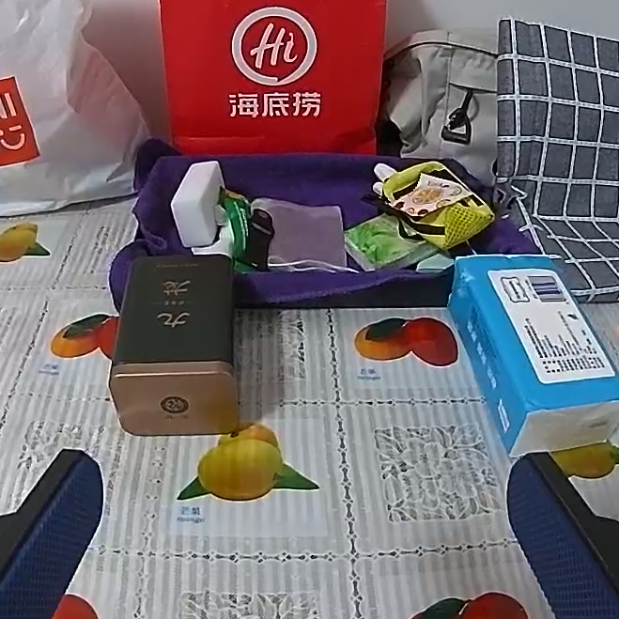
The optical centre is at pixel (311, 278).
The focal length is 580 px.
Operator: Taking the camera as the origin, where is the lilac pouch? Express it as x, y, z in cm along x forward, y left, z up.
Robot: 54.1, -0.1, 6.7
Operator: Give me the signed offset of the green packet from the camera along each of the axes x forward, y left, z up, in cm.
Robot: 50.1, -6.4, 5.1
